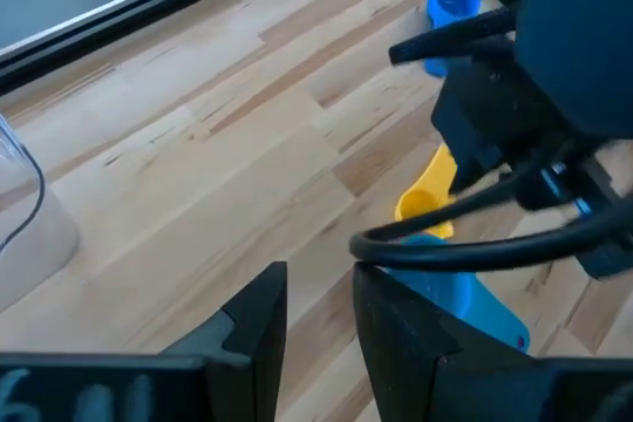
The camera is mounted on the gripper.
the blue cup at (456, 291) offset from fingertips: Right: 11.4 cm, down: 9.6 cm, forward: 15.1 cm
